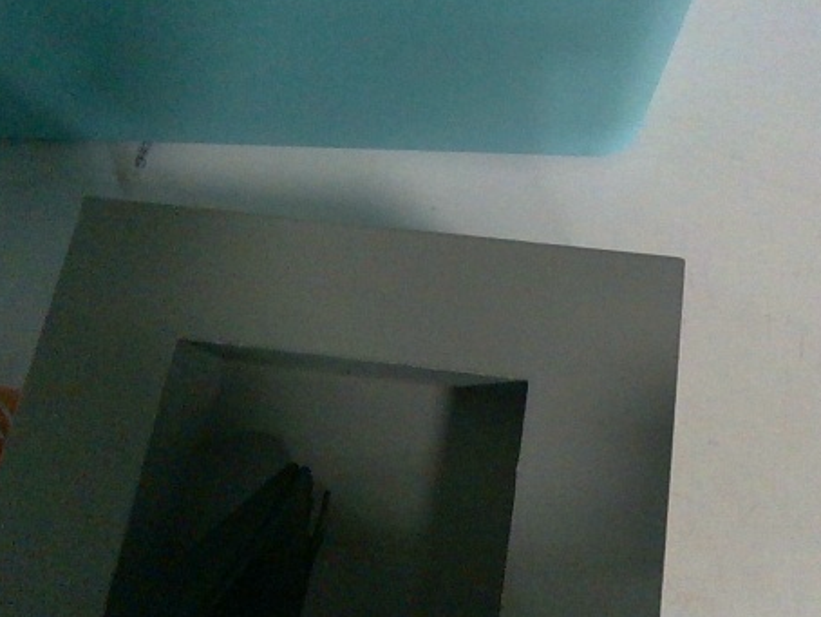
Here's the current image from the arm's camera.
My fingers vs the box near (396, 8): how far apart, left to right? In cm, please. Format: JSON Use signs: + is right.

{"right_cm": -3.0}

wrist camera vertical offset from the gripper's centerline to the box near (396, 8)
In cm, please. Format: JSON Count up as positive.

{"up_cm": 5.2}

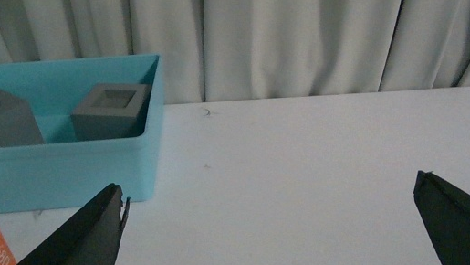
My fingers vs the blue box near (130, 162): how far apart, left to right? In cm, please. Format: JSON Positive means right.

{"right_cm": -11.7}

